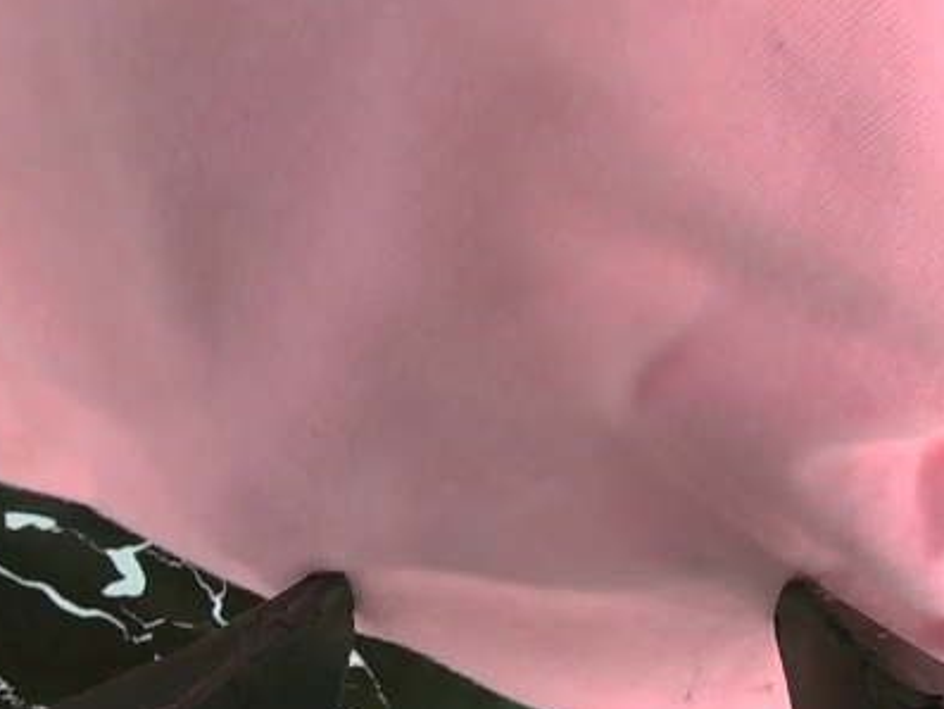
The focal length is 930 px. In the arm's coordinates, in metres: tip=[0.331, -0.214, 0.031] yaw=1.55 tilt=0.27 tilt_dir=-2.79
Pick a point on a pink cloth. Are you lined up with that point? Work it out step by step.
Pink cloth: pixel (576, 274)
Going straight down, the gripper lands at: (566, 593)
Error right in the image ≈ 0.002 m
Error up in the image ≈ 0.056 m
Image right, in the arm's axes = (cos(yaw), sin(yaw)) = (cos(1.55), sin(1.55)) = (0.021, 1.000)
Image up, in the arm's axes = (-sin(yaw), cos(yaw)) = (-1.000, 0.021)
Move = error right × image right + error up × image up = 0.002 × (0.021, 1.000) + 0.056 × (-1.000, 0.021) = (-0.056, 0.003) m
Goal = tip + move = (0.331, -0.214) + (-0.056, 0.003) = (0.275, -0.211) m
Length of the move = √((-0.056)² + 0.003²) = 0.056 m
Lined up (within 0.02 m)? 0.056 ≥ 0.02, so no
